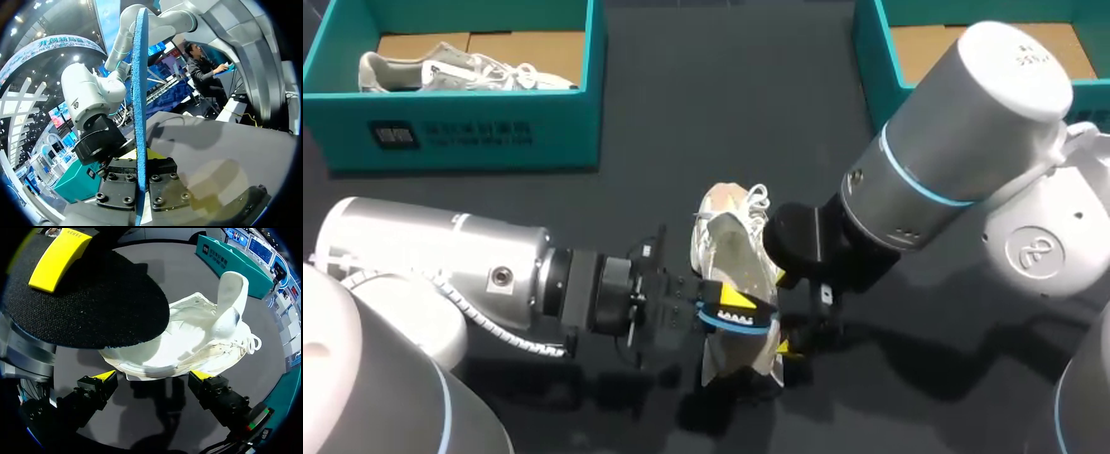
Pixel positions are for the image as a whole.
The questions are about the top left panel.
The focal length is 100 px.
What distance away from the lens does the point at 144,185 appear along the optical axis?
0.063 m

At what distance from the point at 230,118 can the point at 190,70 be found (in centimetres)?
93.2

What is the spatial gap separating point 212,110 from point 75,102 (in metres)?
1.988

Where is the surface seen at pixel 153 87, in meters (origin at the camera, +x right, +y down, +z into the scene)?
(0.174, -0.696, 2.636)

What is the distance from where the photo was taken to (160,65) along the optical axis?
2.442m

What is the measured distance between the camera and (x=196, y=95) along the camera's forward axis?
99.78 inches

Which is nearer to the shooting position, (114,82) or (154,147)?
(114,82)

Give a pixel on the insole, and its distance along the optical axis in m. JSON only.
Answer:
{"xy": [139, 94], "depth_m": 0.058}

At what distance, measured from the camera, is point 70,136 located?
14.585 feet

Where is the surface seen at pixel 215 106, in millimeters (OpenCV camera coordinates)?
(1063, -93, 1293)

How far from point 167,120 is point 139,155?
1.998 feet

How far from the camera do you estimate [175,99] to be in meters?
2.630

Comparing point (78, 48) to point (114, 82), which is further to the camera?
point (78, 48)

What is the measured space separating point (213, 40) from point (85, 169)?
0.878 metres

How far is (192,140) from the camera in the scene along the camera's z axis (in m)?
0.327

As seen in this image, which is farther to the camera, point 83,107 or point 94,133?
point 83,107

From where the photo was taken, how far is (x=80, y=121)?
169 mm

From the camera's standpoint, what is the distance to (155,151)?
0.426 m
